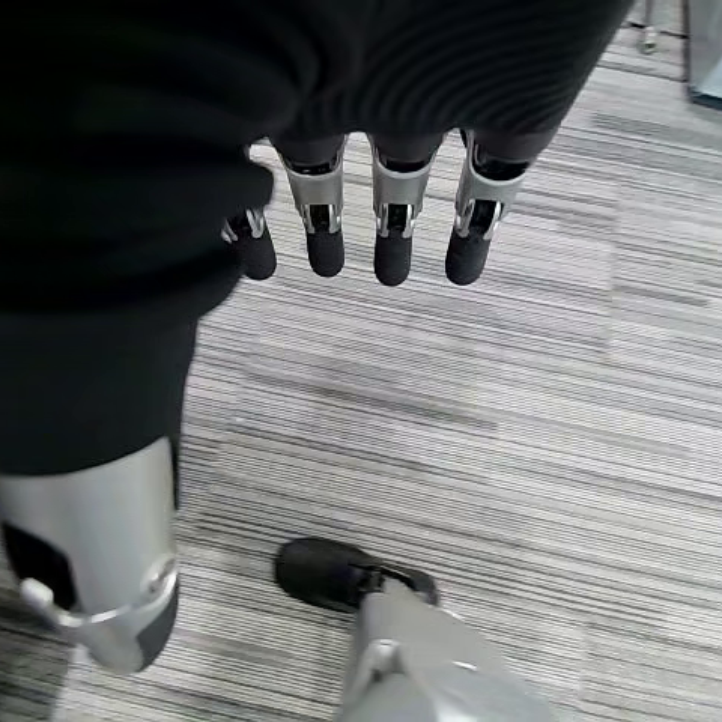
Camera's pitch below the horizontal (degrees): 70
